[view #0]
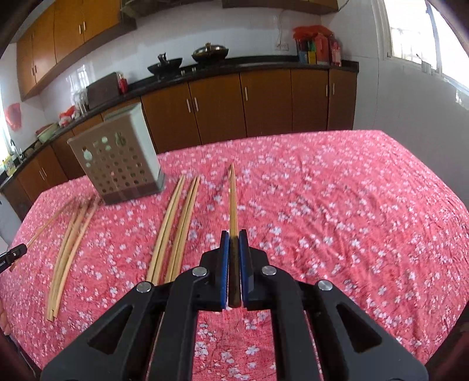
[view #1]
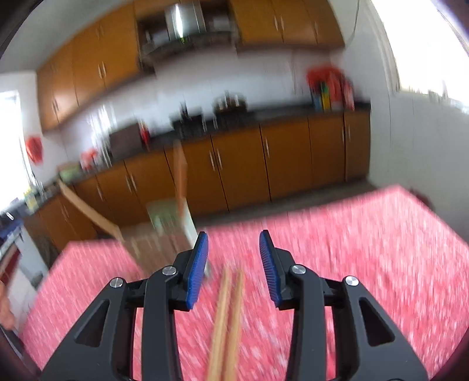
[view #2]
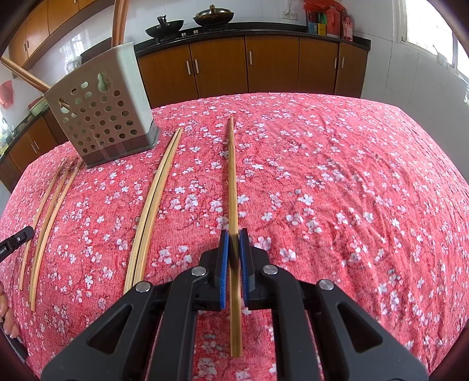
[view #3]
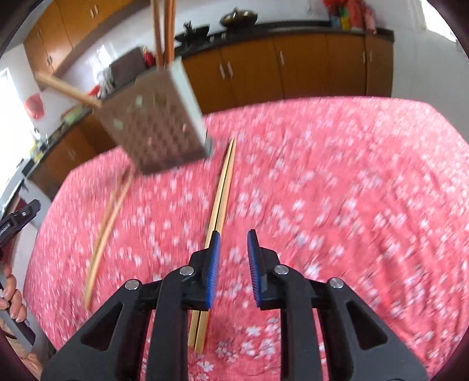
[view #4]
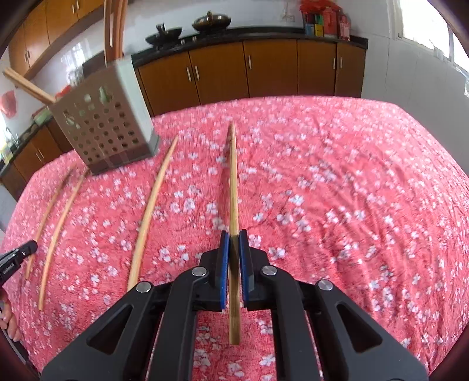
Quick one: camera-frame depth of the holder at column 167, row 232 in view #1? ~26.1 cm
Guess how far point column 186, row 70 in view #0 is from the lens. ~123.1 cm
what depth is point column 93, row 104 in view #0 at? ~137.9 cm
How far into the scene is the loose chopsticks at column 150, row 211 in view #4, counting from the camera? ~16.8 cm
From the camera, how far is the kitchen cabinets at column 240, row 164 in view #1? ~145.2 cm
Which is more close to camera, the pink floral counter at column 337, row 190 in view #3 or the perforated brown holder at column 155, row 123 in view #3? the pink floral counter
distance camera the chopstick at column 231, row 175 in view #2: ~17.3 cm
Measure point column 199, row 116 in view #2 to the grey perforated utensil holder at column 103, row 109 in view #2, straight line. ~15.1 cm
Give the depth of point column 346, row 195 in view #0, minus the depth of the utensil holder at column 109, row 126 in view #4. 4.7 cm
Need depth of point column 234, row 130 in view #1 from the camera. ~132.9 cm
